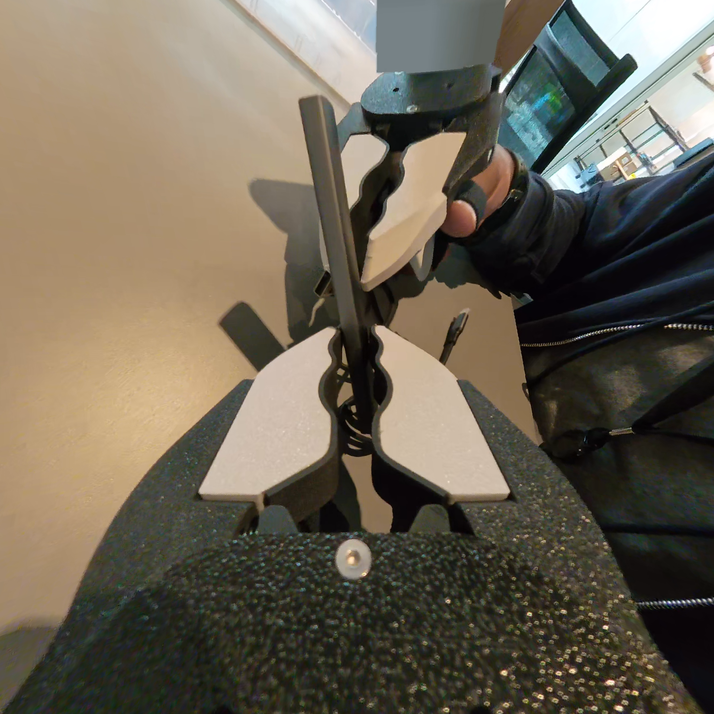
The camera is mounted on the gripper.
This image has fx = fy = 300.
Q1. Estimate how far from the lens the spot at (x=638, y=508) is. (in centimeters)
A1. I'd say 21.2 cm.

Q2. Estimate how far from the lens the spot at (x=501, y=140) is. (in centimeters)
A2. I'd say 107.3 cm.

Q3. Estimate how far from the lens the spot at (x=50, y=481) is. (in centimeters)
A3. I'd say 10.2 cm.

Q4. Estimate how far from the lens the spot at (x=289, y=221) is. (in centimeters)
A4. I'd say 21.6 cm.

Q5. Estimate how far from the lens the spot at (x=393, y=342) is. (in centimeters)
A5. I'd say 11.2 cm.

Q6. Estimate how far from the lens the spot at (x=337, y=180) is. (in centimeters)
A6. I'd say 10.2 cm.

